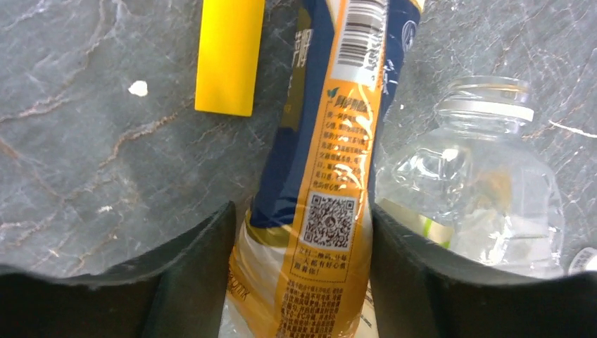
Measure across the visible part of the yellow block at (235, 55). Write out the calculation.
Physical size ≈ 2.3 cm
Endpoints: (198, 52), (257, 58)
Size in pixels = √((257 - 198)² + (58 - 52)²) = 59 px
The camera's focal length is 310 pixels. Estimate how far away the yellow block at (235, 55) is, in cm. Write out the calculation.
Depth = focal length · physical size / size in pixels = 310 · 2.3 / 59 = 12.1 cm
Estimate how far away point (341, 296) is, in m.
0.10
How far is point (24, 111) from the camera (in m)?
0.11
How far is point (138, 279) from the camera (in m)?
0.06
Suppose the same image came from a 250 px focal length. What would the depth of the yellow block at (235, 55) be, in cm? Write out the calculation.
Depth = focal length · physical size / size in pixels = 250 · 2.3 / 59 = 9.7 cm
